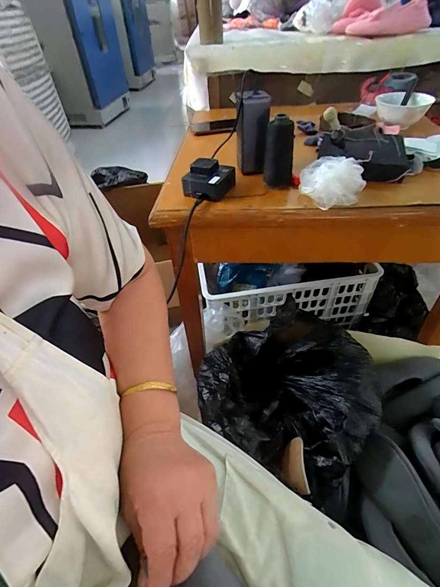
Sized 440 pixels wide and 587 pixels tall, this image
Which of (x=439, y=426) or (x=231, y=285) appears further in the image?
(x=231, y=285)

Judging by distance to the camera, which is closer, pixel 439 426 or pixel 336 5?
pixel 439 426

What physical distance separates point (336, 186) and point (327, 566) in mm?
474

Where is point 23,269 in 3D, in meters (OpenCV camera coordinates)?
(-0.118, -0.014, 0.190)

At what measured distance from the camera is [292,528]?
30.5 cm

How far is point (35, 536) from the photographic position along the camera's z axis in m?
0.203

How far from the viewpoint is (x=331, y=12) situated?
1175 millimetres

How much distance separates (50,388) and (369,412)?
1.890 feet

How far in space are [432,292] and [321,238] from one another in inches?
29.79

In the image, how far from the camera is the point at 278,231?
53.8 cm

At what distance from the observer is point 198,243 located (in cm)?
57.8

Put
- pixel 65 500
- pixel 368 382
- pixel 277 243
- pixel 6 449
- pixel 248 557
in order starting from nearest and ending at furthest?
pixel 6 449, pixel 65 500, pixel 248 557, pixel 277 243, pixel 368 382

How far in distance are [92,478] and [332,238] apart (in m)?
0.466

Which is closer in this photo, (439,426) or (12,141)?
(12,141)

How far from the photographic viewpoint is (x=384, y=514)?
56.4 centimetres

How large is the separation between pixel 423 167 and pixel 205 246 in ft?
1.464

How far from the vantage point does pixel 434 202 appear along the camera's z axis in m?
0.510

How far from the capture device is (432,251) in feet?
1.820

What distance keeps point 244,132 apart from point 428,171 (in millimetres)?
353

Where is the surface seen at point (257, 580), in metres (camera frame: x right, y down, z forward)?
(0.034, 0.255, 0.282)

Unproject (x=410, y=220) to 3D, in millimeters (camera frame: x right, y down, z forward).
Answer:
(307, -119, 512)

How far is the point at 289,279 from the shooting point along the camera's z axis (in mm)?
904

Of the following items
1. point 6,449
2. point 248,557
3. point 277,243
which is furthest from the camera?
point 277,243
